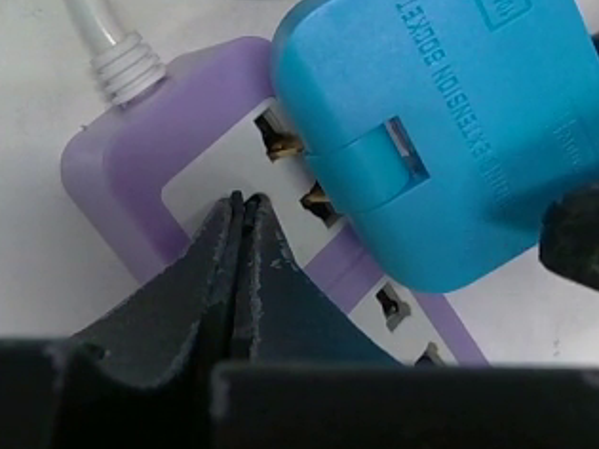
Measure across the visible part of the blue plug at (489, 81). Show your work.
Actual size ≈ 6.0 cm
Endpoints: (316, 182), (584, 26)
Size in the image = sqrt((584 - 316)^2 + (182 - 26)^2) = 310 px
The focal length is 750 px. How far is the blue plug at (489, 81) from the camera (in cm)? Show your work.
Depth = focal length * actual size / size in the image = 750 * 6.0 / 310 = 14.5 cm
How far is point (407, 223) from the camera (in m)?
0.144
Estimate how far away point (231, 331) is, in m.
0.084
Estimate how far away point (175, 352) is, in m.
0.076
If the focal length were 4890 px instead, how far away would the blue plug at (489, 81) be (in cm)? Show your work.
Depth = focal length * actual size / size in the image = 4890 * 6.0 / 310 = 94.6 cm
